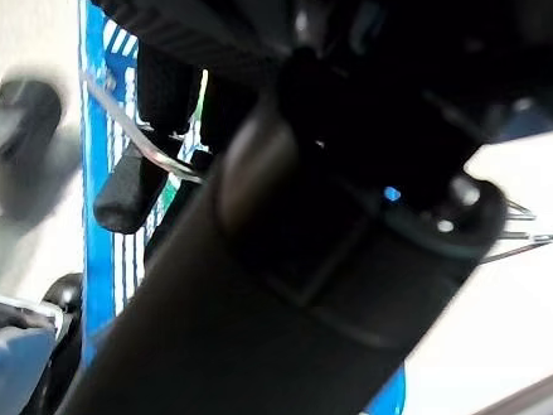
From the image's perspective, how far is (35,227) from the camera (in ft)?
1.62

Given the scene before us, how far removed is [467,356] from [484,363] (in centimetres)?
3.2

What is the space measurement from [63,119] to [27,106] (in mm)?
44

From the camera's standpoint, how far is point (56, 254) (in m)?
0.49

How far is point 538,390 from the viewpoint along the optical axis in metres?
0.53

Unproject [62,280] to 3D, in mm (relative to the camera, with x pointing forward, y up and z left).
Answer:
(480, -90, 259)

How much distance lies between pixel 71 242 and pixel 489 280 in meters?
0.62

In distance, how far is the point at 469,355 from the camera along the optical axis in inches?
22.44

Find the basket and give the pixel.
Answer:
(103, 80)

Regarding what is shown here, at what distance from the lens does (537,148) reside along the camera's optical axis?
68.6 centimetres

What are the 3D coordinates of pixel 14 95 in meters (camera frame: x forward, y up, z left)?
(0.522, 0.144, 0.337)

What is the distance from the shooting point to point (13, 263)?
47.8 cm

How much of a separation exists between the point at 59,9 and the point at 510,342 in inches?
32.99

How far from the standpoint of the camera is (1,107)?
0.51 m

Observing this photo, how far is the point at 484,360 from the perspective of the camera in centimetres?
57.3
